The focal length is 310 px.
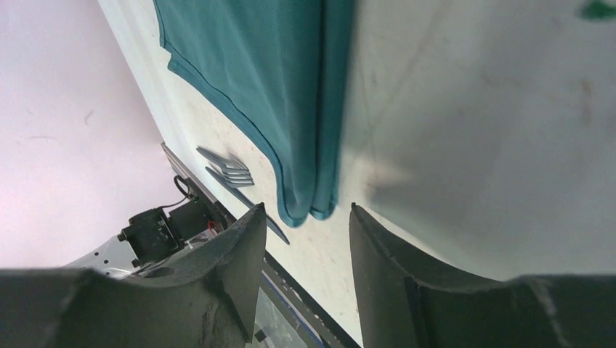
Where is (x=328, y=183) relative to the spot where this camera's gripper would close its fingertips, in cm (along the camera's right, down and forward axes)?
(1.1, -1.2, 1.2)

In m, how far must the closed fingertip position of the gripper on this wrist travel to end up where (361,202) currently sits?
0.028

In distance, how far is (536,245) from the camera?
0.090 metres

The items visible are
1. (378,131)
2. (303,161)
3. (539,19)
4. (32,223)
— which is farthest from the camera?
(32,223)

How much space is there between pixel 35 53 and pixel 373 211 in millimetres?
765

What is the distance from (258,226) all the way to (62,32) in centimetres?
74.2

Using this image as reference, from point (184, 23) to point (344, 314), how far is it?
0.854 ft

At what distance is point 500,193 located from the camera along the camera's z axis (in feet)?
0.302

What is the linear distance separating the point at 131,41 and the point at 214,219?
31.0cm

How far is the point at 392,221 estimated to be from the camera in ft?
0.467

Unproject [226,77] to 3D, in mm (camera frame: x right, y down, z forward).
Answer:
(-58, -67, 216)

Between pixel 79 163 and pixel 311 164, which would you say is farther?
pixel 79 163

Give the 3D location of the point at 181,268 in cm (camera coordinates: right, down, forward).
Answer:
(-3.2, 2.3, 7.6)

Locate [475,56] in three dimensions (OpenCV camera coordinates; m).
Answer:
(0.042, -0.030, 0.080)

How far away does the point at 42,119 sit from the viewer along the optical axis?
0.643 meters

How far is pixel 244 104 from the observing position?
0.696 ft

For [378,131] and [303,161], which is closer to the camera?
[378,131]

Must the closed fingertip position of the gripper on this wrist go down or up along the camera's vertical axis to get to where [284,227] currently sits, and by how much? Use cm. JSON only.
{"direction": "down", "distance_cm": 3.0}

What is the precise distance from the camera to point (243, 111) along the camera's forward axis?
21.7 centimetres

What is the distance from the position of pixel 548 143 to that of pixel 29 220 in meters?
0.927

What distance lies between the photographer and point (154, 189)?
2.743 feet

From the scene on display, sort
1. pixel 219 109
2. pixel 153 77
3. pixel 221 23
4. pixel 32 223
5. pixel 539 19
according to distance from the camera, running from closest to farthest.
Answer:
pixel 539 19 → pixel 221 23 → pixel 219 109 → pixel 153 77 → pixel 32 223

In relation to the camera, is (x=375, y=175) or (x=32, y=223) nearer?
(x=375, y=175)

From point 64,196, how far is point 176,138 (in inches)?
15.28

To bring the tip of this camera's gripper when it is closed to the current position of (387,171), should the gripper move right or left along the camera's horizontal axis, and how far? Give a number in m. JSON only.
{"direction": "right", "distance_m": 0.033}

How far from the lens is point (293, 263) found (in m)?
0.309

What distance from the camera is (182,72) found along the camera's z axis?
0.288 meters
